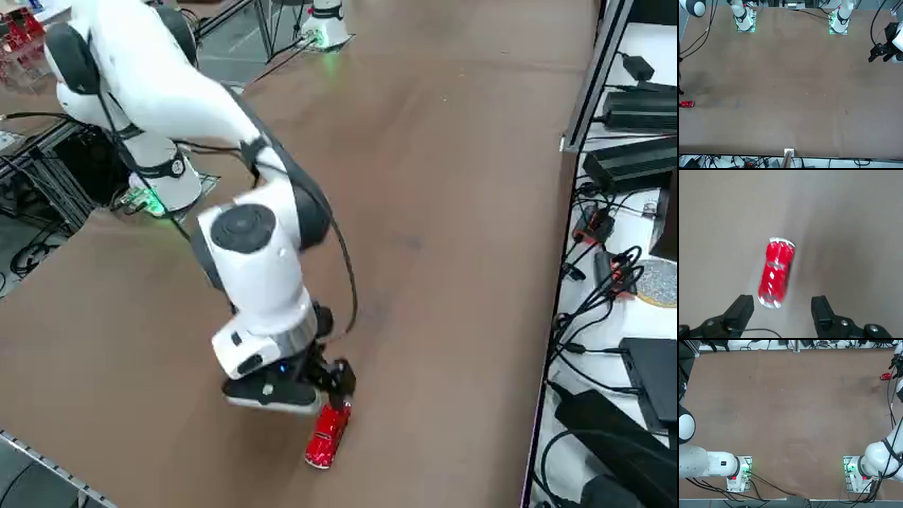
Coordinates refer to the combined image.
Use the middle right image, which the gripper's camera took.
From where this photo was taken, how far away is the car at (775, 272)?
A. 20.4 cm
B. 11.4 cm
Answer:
A. 20.4 cm
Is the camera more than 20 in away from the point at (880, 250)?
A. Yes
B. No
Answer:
B. No
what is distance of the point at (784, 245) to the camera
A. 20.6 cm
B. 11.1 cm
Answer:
A. 20.6 cm
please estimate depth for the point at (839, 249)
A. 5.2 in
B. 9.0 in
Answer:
B. 9.0 in
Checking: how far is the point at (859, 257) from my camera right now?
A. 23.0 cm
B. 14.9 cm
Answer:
A. 23.0 cm
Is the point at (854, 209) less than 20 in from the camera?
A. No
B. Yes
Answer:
B. Yes
